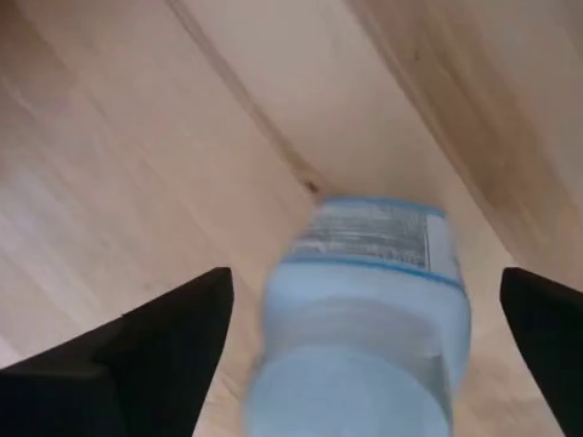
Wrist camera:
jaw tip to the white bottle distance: 3.8 centimetres
